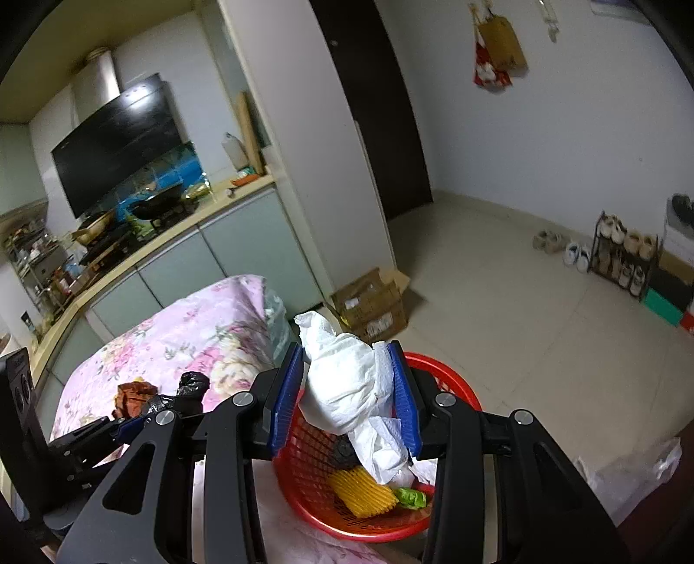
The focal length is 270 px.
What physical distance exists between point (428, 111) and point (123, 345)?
229.2cm

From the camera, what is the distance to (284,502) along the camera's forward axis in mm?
176

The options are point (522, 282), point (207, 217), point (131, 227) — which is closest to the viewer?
point (207, 217)

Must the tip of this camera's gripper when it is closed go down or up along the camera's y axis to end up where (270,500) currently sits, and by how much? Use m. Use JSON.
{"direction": "down", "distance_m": 0.154}

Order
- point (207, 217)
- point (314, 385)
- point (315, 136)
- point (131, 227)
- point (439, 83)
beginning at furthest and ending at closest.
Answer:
point (439, 83), point (131, 227), point (207, 217), point (315, 136), point (314, 385)

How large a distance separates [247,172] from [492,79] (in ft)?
5.101

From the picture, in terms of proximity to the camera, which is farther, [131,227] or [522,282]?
[131,227]

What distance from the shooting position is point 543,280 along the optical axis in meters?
1.107

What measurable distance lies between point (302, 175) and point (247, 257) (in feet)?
1.625

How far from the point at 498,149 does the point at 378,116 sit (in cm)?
92.3

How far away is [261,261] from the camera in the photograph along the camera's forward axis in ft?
3.979

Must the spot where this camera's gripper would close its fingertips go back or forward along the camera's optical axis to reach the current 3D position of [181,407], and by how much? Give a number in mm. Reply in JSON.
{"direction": "forward", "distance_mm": 20}

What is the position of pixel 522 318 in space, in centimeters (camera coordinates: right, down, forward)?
(79.3, 14.8, 99.5)

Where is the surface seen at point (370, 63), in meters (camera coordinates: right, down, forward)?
(0.194, -1.680, 1.498)

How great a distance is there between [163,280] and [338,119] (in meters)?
0.999

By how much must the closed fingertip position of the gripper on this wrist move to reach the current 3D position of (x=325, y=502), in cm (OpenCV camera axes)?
(-2.1, 19.2, 8.2)

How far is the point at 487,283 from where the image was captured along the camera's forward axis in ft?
4.069

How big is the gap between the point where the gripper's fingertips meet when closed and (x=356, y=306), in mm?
919

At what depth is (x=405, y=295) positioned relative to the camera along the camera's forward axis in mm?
1369

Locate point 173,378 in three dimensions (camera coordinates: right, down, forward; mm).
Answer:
(-261, 143, 329)

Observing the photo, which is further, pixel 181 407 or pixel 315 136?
pixel 315 136

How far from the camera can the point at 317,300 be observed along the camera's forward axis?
1.459m

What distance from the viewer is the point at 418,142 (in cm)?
197.1

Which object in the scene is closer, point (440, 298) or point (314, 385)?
point (314, 385)

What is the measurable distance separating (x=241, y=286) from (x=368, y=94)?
72.22 inches

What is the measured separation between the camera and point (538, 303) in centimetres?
101.7

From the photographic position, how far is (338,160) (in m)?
0.902
